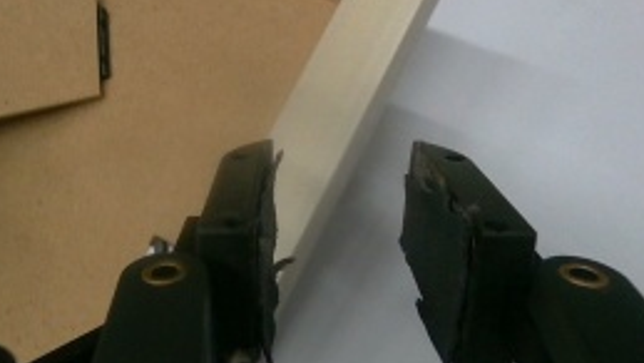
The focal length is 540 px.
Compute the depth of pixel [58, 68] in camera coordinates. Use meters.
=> 0.168 m
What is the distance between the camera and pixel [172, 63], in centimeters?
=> 16.8 cm
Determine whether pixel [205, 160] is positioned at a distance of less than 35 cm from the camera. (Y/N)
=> Y
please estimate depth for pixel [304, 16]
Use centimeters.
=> 16.2 cm
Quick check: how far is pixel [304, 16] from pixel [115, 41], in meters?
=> 0.065 m
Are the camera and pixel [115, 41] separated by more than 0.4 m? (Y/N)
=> N
